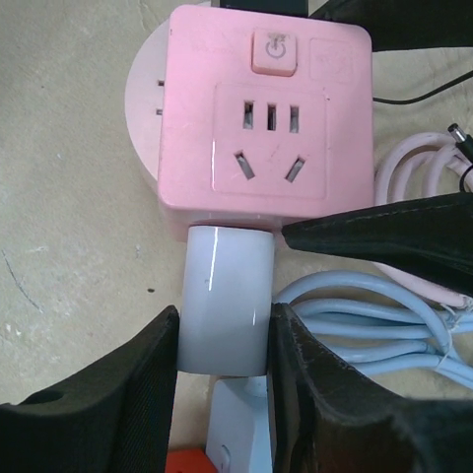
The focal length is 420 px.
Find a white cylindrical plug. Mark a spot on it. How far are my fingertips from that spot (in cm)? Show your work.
Where the fingertips would meet: at (229, 309), depth: about 14.8 cm
White cylindrical plug: at (229, 266), depth: about 12.1 cm
Forward = object depth - fingertip depth = 12.1 - 14.8 = -2.7 cm
Right of the fingertips: about 0.1 cm
Down from the fingertips: about -1.7 cm
Distance = sqrt(forward^2 + right^2 + down^2) = sqrt((-2.7)^2 + 0.1^2 + (-1.7)^2) = 3.2 cm
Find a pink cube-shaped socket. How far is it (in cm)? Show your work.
Position in the image: (267, 162)
Edge pixels: (163, 123), (371, 123)
Apparent span = 371 - 163 = 208 px
True span: about 5.8 cm
Distance = focal length * true span / apparent span = 420 * 5.8 / 208 = 11.7 cm
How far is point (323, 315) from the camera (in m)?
0.225
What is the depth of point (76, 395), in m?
0.073
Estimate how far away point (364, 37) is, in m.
0.122
